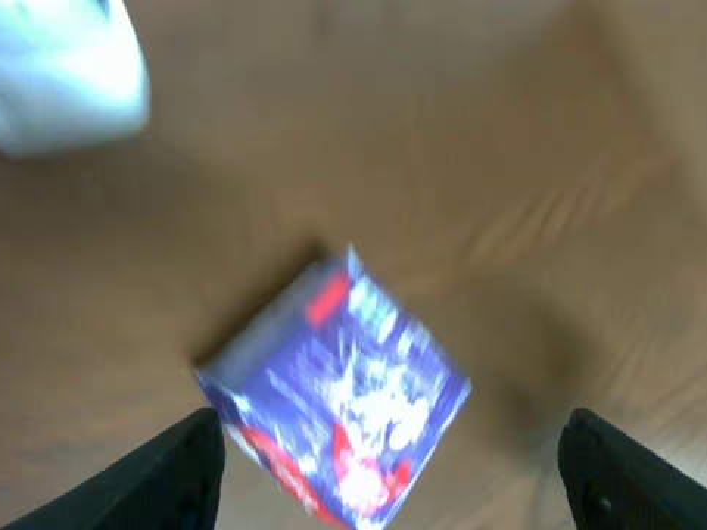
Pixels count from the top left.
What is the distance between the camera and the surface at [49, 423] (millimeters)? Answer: 248 mm
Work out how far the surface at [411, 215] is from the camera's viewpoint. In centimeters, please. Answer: 39.0 cm
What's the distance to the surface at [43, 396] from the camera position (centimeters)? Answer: 25.0 cm
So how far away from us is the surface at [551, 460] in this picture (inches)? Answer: 15.3 in
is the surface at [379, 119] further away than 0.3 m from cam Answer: yes
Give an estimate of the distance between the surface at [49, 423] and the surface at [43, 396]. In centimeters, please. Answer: 1.4 cm
